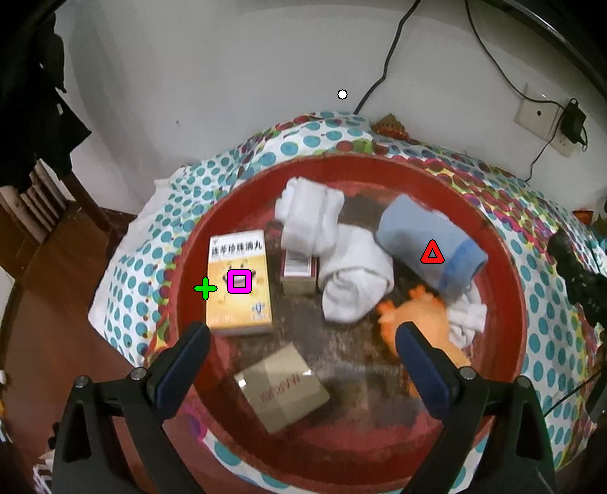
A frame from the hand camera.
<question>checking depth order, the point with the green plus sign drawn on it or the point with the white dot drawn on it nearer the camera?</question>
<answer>The point with the green plus sign drawn on it.</answer>
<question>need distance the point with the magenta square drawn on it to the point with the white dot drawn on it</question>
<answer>Approximately 36 centimeters.</answer>
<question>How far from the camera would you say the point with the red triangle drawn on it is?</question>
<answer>Approximately 15 centimeters.</answer>
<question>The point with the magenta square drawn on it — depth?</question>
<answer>Approximately 18 centimeters.</answer>
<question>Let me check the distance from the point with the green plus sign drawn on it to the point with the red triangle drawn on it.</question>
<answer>Approximately 19 centimeters.</answer>
